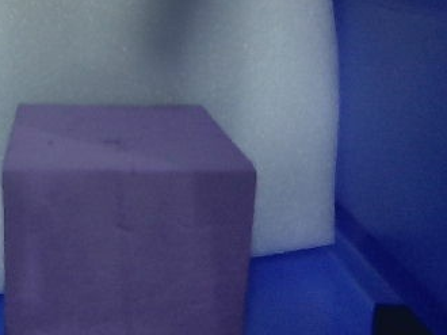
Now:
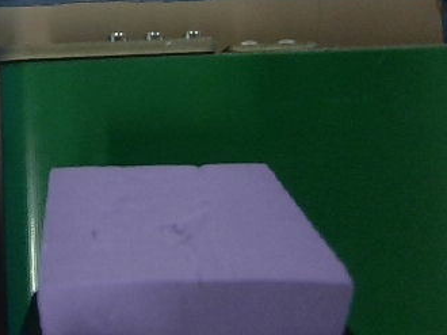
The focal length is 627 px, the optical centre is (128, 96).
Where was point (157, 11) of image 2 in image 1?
out of view
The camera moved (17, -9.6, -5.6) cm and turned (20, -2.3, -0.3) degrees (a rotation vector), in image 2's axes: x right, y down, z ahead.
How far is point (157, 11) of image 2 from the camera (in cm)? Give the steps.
Match in image 1: out of view, so can't triangulate
Depth by eye: about 29.9 cm
